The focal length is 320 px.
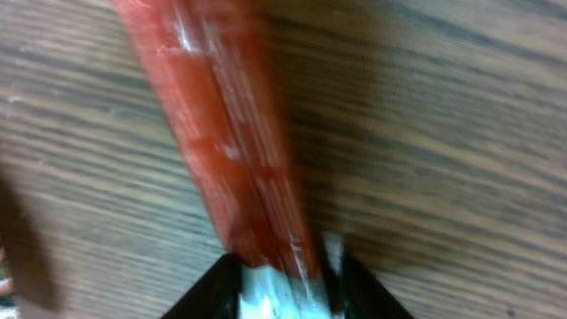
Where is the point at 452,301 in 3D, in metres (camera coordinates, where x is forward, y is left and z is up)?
(0.096, -0.051, -0.043)

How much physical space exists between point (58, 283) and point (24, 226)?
0.023m

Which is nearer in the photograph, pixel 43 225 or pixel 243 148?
pixel 243 148

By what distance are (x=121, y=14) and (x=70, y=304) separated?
3.89 inches

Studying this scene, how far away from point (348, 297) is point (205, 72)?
6.6cm

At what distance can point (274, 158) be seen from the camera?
8.0cm

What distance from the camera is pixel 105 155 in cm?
9.0

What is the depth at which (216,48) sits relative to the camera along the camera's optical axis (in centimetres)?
7.2

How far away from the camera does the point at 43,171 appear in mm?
94

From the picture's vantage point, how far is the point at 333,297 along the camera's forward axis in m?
0.097

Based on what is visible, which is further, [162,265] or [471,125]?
[162,265]

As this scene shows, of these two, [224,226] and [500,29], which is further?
[224,226]

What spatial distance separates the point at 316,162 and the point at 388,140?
0.062 feet

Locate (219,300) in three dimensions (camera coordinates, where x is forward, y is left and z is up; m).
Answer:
(0.072, 0.014, -0.031)

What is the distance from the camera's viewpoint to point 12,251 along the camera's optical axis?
4.21 inches

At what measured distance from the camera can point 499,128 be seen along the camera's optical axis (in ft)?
0.248

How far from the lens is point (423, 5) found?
0.068 metres

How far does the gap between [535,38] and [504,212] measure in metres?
0.044

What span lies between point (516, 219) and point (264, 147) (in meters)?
0.070

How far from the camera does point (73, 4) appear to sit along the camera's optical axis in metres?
0.076

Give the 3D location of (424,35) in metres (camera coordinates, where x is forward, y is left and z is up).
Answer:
(0.070, -0.031, 0.028)
